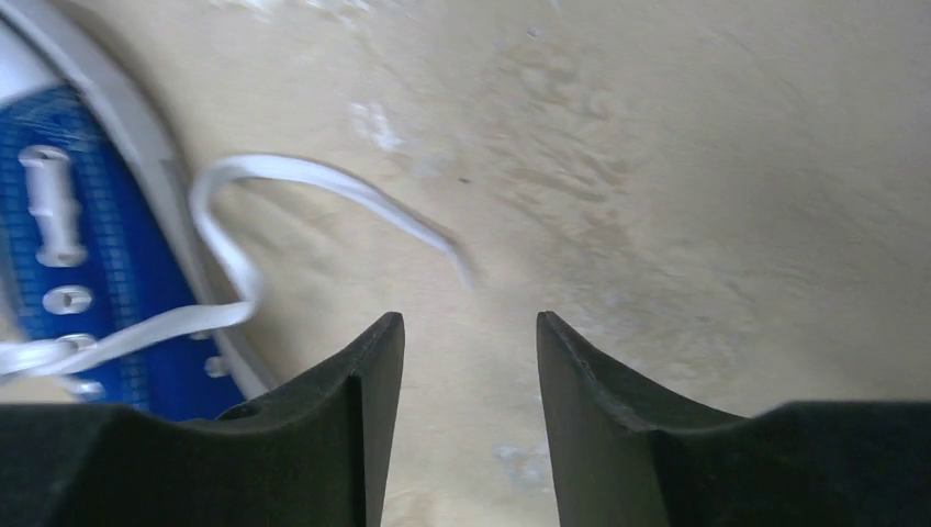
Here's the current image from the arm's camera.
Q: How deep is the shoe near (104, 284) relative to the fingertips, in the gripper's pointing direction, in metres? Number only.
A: 0.022
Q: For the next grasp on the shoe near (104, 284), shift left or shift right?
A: left
